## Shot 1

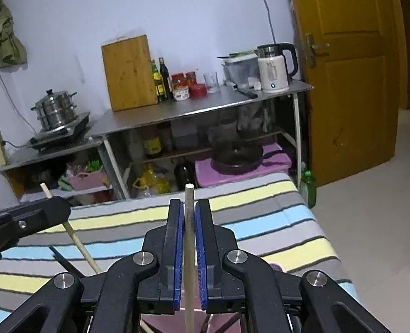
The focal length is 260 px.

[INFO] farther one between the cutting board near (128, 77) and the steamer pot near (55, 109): cutting board
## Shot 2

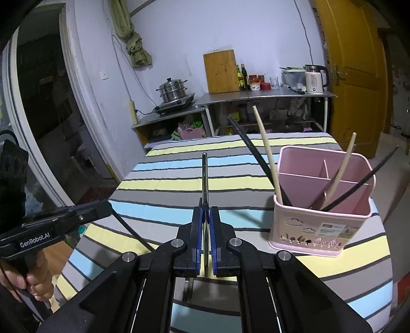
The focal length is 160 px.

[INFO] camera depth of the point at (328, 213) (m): 0.14
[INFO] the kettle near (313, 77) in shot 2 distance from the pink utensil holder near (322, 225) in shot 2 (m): 1.20
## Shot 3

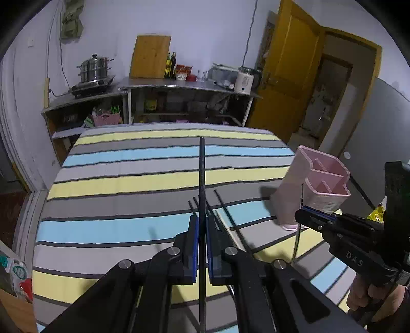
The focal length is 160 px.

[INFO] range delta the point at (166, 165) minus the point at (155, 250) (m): 0.14
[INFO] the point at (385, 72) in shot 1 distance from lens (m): 1.32
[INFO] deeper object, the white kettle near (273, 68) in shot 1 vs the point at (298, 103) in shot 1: point at (298, 103) in shot 1
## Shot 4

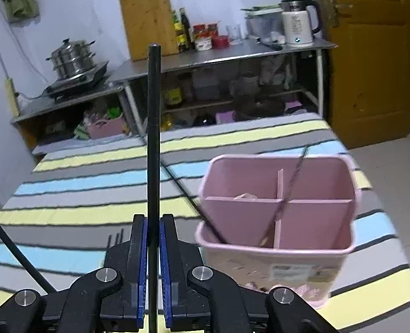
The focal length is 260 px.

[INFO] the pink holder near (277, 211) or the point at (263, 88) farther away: point at (263, 88)
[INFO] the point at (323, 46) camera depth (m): 1.10
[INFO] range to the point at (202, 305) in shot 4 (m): 0.07
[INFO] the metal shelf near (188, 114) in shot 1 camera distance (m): 1.20
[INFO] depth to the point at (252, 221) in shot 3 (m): 0.28
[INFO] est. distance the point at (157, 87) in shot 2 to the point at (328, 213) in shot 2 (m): 1.88
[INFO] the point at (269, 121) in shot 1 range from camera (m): 1.60
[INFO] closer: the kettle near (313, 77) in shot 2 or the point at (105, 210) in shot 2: point at (105, 210) in shot 2
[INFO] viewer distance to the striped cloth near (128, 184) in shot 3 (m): 0.29
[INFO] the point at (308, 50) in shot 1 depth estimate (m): 1.20
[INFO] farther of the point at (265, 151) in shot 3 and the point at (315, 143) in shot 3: point at (315, 143) in shot 3
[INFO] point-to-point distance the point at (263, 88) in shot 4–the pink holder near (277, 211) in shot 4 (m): 1.42
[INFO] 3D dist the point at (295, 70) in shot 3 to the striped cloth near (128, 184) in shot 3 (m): 1.85
